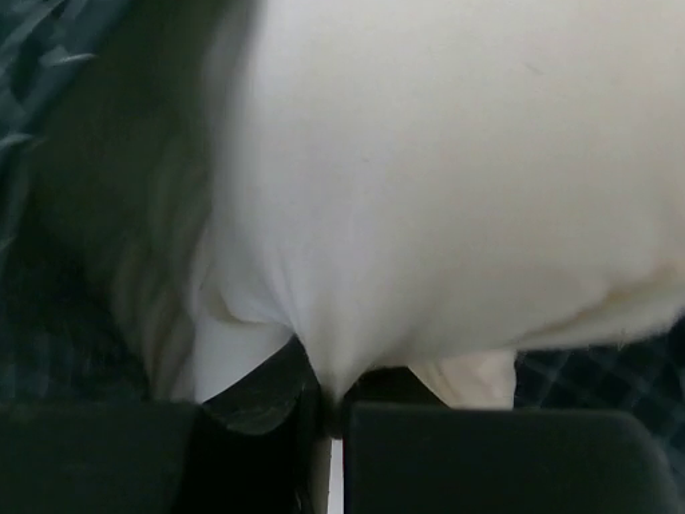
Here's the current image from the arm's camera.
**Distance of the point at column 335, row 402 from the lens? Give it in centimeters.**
It's 9.3 centimeters away.

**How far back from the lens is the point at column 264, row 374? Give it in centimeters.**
Roughly 9.3 centimeters from the viewpoint.

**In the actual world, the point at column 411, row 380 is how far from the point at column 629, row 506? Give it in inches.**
Just about 2.3 inches.

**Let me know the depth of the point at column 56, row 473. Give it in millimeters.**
Close to 32 millimeters.

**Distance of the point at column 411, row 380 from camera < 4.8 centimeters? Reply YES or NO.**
NO

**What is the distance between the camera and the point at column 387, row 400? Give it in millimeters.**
Its depth is about 80 millimeters.

